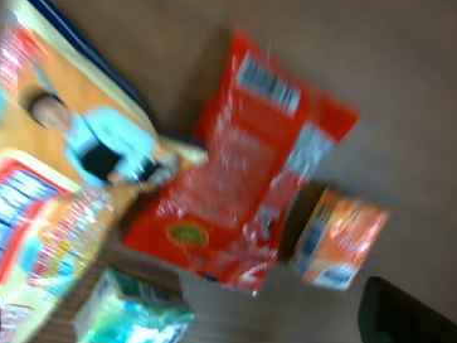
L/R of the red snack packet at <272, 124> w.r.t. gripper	right
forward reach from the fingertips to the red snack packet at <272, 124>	17.0 cm
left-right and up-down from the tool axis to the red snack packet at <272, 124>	5.9 cm to the right, 2.3 cm down
